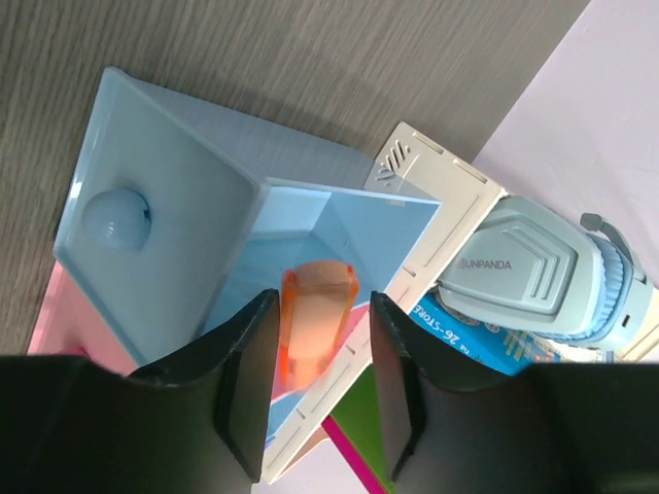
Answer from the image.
[request] What distance separates point x=230, y=262 from the camera?
[reply] 10.4 cm.
[request] Based on this photo, what's the distance between point x=64, y=169 and point x=237, y=369?
[reply] 10.8 cm.
[request] Quick check: how far is point x=208, y=85 from point x=102, y=294?
[reply] 8.7 cm.
[request] Depth reading at point x=532, y=280?
[reply] 25.0 cm.
[request] What is the depth value of point x=237, y=369?
[reply] 7.7 cm.
[request] depth of point x=64, y=169
[reply] 13.8 cm.
